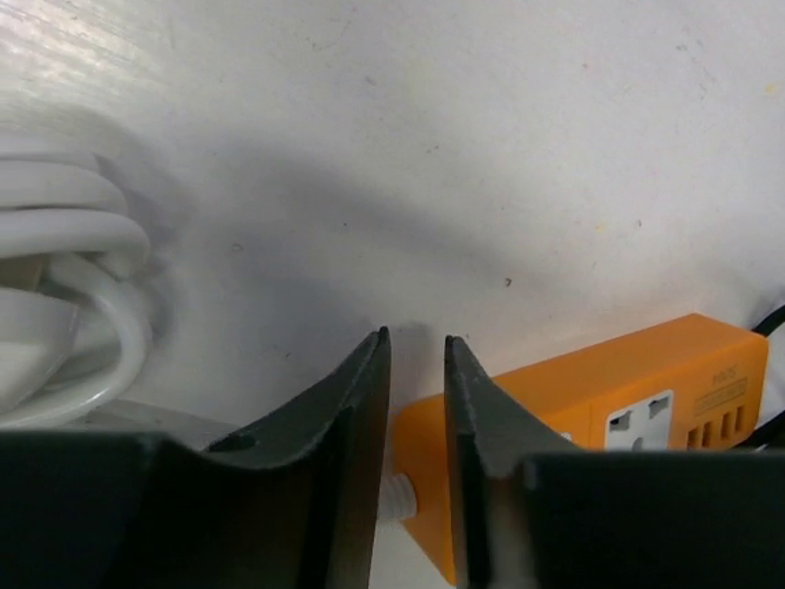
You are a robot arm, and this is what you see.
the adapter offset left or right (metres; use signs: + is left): -0.09
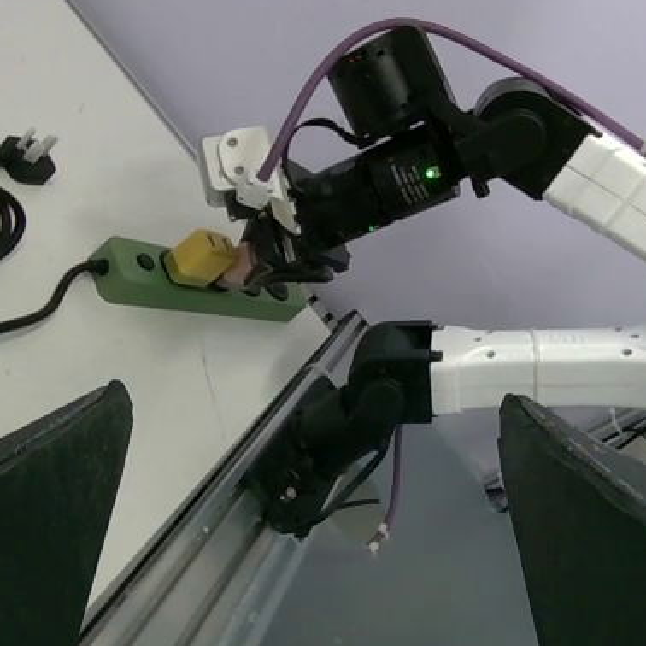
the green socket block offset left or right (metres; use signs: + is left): 0.15
